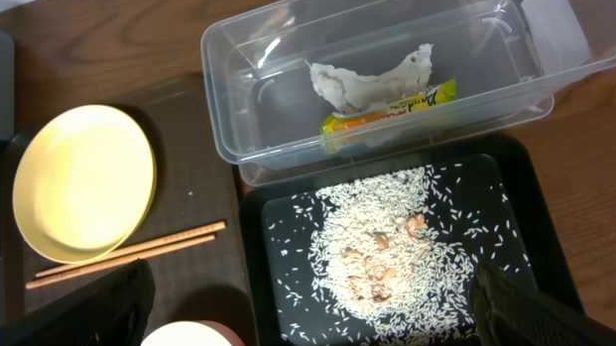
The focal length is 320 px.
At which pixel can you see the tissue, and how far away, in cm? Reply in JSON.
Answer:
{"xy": [370, 78], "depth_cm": 33.5}

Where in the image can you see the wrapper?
[390,113]

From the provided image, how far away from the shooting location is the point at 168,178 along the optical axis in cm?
37.5

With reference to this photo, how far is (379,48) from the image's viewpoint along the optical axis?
1.178ft

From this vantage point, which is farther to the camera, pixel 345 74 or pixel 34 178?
pixel 34 178

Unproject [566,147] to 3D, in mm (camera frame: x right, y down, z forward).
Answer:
(253, -25, 312)

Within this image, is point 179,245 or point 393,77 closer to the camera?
point 393,77

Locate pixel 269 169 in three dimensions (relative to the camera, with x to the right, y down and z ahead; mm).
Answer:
(-42, -4, 351)

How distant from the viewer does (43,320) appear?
0.197ft

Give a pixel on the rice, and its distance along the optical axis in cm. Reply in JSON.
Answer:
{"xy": [390, 244], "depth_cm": 32.0}

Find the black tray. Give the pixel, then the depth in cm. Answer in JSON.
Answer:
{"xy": [519, 204], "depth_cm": 29.9}

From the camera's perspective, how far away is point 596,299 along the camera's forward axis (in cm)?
28.5

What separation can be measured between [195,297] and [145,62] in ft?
0.98

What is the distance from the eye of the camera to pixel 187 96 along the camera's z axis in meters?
0.39

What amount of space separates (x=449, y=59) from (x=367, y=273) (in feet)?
0.79

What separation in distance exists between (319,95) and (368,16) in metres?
0.10

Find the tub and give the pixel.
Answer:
(242, 144)

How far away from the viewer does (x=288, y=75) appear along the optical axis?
36.7cm

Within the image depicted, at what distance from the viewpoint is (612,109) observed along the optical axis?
0.31 m

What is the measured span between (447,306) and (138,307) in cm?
29.1

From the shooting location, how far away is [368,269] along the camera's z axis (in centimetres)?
31.9

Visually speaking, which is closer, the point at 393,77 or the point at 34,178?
the point at 393,77
